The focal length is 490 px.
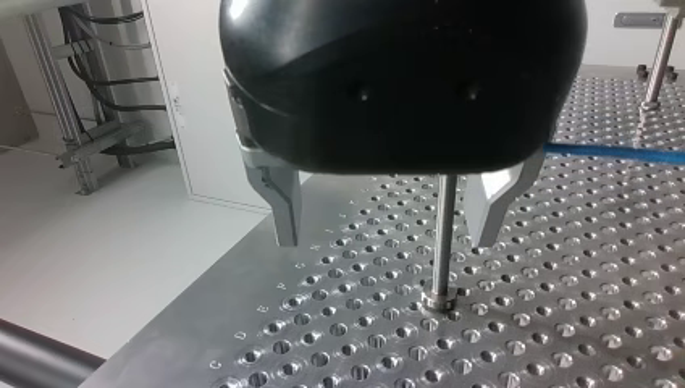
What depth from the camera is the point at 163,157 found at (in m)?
2.101

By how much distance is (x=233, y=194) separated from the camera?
167.6cm

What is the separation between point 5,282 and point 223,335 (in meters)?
1.521

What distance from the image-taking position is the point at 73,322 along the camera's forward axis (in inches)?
50.00

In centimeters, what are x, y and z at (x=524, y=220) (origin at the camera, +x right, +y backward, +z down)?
(11.5, -32.1, 0.7)

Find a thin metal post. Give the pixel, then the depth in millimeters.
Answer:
(443, 243), 237 millimeters

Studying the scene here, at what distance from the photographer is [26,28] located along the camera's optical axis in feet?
5.152

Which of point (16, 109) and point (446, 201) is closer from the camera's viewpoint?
point (446, 201)

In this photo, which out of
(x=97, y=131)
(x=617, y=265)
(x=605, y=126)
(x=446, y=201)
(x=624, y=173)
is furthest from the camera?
(x=97, y=131)

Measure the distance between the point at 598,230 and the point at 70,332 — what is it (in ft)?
4.276

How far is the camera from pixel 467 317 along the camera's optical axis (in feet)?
0.807

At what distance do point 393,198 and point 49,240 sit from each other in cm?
161.3

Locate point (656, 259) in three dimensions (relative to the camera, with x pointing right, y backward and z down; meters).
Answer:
(0.176, -0.280, 0.029)

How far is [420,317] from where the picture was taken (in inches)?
9.73

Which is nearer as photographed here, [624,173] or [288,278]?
[288,278]

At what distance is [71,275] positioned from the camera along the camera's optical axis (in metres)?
1.439

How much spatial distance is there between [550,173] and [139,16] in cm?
176.7

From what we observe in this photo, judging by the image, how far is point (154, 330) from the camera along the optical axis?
0.809 feet
